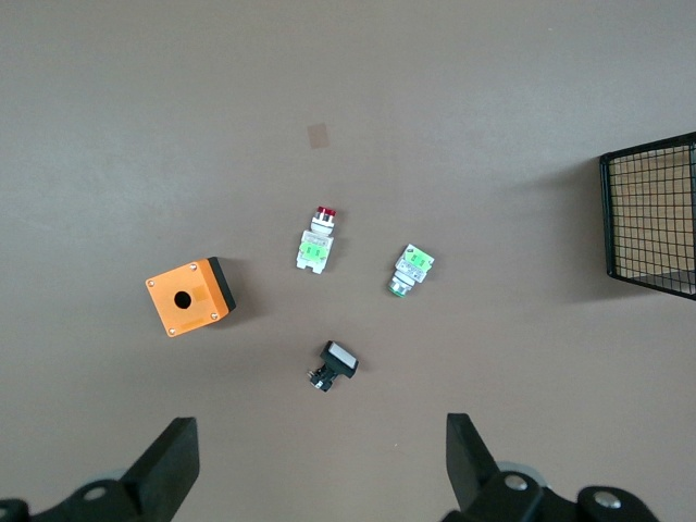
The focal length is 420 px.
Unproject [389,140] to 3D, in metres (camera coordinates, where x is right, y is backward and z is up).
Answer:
(0.049, -0.534, 0.158)

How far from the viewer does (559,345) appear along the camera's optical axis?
56.1cm

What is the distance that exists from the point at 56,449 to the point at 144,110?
50.7 centimetres

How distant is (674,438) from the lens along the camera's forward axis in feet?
1.877

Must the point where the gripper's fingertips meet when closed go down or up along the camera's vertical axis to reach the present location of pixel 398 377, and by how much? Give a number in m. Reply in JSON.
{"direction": "down", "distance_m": 0.091}

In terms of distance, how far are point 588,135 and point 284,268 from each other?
422 mm

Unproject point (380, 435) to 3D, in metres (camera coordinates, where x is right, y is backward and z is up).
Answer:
(0.040, -0.591, -0.239)

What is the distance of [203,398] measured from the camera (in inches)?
23.40

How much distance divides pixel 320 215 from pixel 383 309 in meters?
0.150

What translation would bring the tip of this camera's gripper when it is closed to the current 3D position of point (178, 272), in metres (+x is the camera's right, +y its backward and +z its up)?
(-0.196, -0.339, 0.054)

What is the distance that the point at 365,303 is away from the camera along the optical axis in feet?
1.854

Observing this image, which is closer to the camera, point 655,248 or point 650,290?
point 655,248

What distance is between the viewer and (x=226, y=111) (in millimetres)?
537

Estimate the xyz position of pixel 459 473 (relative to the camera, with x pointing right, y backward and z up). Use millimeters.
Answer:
(34, -130, -65)

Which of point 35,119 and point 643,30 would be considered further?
point 35,119

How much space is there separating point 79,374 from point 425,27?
66.1cm

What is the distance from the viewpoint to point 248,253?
56.2 centimetres

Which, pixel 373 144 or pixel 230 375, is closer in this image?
pixel 373 144

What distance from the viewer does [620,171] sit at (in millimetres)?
514

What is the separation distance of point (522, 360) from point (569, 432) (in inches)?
4.90

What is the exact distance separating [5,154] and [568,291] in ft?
2.517

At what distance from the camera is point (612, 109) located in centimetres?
51.7

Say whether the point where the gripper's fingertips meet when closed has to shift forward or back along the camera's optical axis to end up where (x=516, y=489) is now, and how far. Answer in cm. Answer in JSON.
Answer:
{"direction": "back", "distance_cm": 6.3}

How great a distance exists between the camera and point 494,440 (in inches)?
23.01

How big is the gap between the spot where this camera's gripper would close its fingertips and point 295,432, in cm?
47.0
